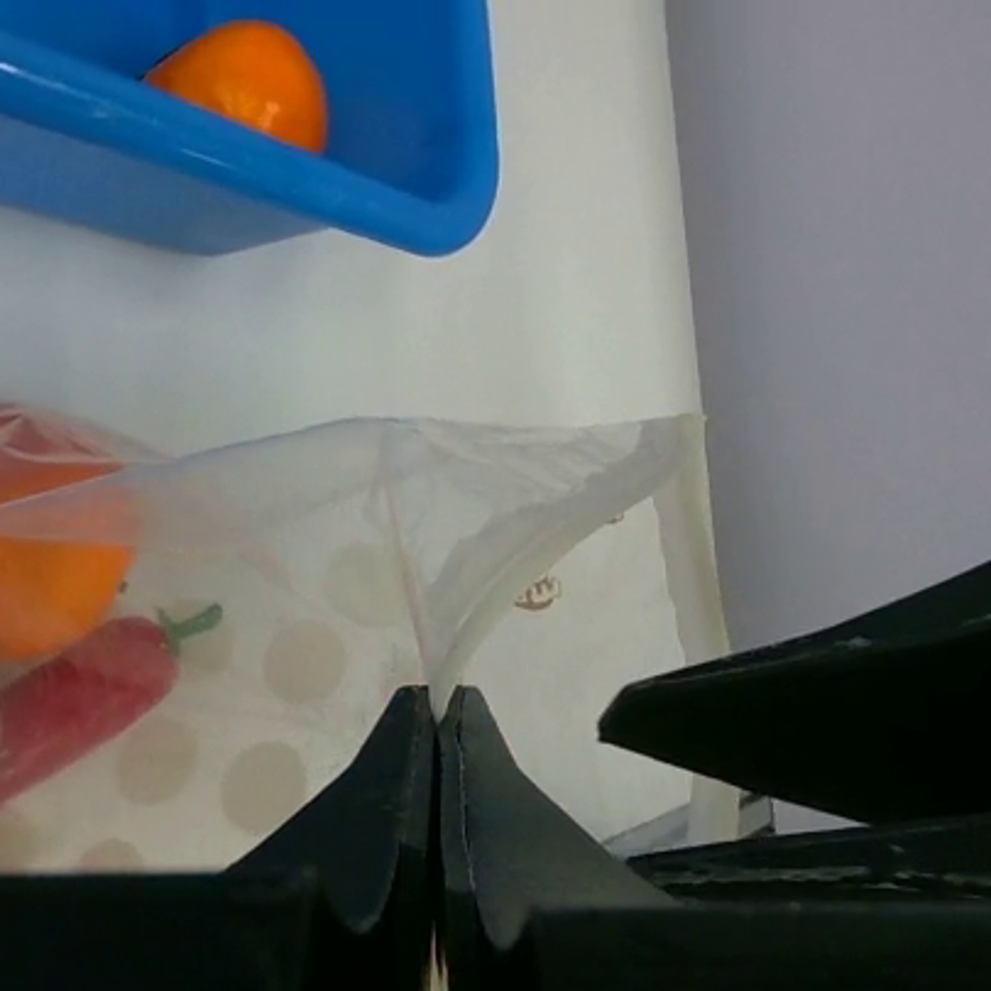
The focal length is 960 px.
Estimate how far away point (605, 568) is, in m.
0.605
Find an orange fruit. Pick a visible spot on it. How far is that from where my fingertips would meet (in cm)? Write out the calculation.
Where the fingertips would meet: pixel (437, 712), depth ≈ 14.9 cm
Orange fruit: pixel (241, 72), depth ≈ 31.1 cm
Forward = object depth - fingertip depth = 31.1 - 14.9 = 16.2 cm
Right of the fingertips ≈ -6.3 cm
Down from the fingertips ≈ -18.8 cm
Distance = sqrt(forward^2 + right^2 + down^2) = sqrt(16.2^2 + (-6.3)^2 + (-18.8)^2) = 25.6 cm
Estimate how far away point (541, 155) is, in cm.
58.4
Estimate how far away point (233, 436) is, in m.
0.401
